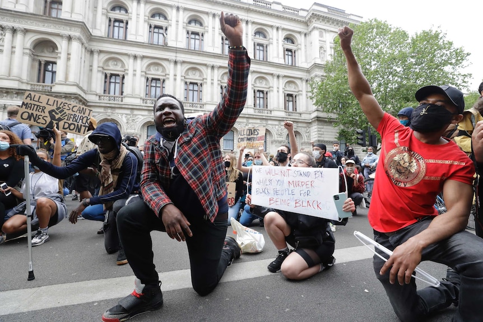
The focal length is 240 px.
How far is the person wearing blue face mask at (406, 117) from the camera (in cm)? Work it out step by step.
Opposite edges: (406, 107), (406, 126)
Actual size ≈ 26.6 cm
Apparent size = 126 - 107 = 19 px
Distance from the camera = focal length * actual size / apparent size = 240 * 26.6 / 19 = 336.0 cm
